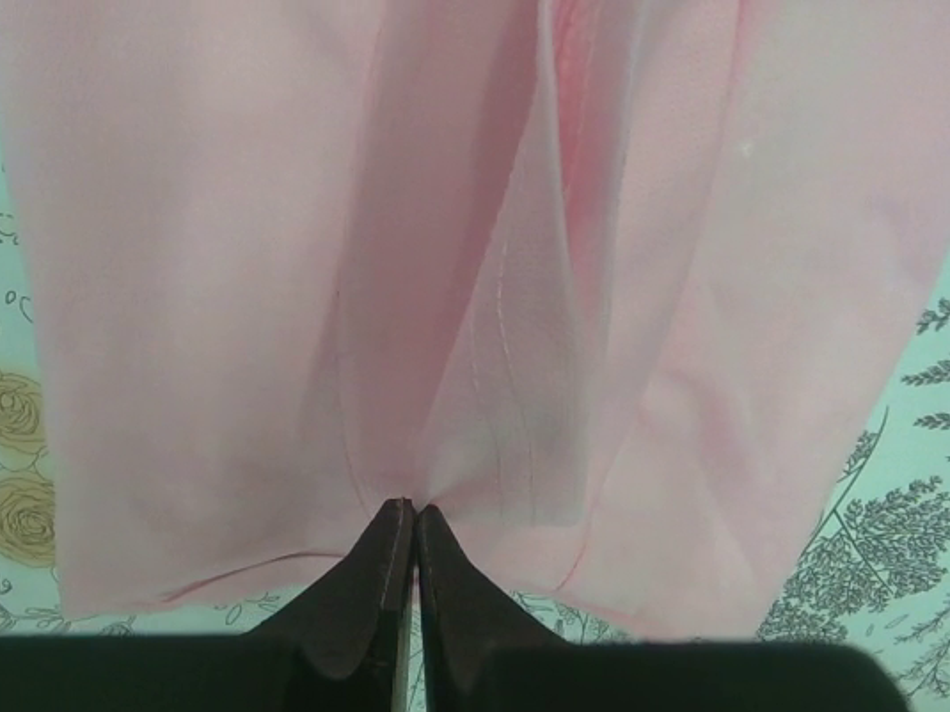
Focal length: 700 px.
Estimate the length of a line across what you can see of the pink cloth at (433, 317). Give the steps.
Actual size ~ 24.3 cm
Edge pixels: (38, 317), (915, 317)
Size in the image = 915 - 38 = 877 px
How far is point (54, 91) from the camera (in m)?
0.161
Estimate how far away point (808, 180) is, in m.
0.173
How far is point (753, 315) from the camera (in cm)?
18.7
